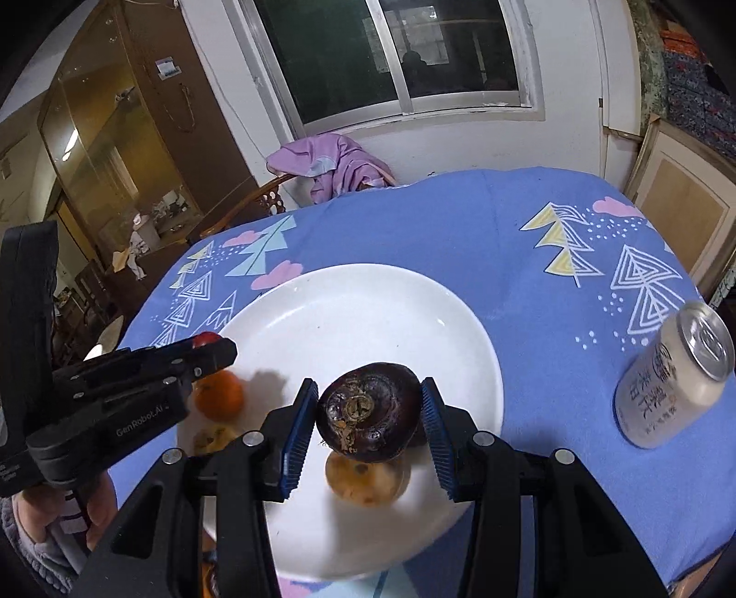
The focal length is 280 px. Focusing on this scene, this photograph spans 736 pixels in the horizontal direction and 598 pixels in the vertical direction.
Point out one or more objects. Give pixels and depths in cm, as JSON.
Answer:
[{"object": "tan speckled fruit", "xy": [366, 479], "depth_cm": 13.4}, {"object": "dark purple mangosteen", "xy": [369, 416], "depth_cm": 10.3}]

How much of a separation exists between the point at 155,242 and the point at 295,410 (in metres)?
1.39

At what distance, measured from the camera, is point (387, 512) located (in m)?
0.14

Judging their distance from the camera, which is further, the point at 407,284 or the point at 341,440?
the point at 407,284

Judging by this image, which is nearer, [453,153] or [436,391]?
[436,391]

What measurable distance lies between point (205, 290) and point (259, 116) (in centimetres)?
108.7

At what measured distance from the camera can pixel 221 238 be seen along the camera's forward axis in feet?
1.69

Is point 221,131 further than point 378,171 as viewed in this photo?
Yes

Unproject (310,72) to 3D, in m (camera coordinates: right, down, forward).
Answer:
(-0.278, -1.123, 0.943)

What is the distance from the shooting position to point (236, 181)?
3.730 ft

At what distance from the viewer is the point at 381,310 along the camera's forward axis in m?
0.25

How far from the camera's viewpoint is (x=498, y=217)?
309 mm

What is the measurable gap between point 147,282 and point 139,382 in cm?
146.7

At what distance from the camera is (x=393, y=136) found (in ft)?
3.37

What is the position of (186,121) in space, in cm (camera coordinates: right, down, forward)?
(-75.4, -79.4, 78.0)

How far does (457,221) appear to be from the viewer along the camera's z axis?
1.054 feet

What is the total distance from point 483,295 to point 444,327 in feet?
0.21

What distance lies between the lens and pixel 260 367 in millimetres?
248
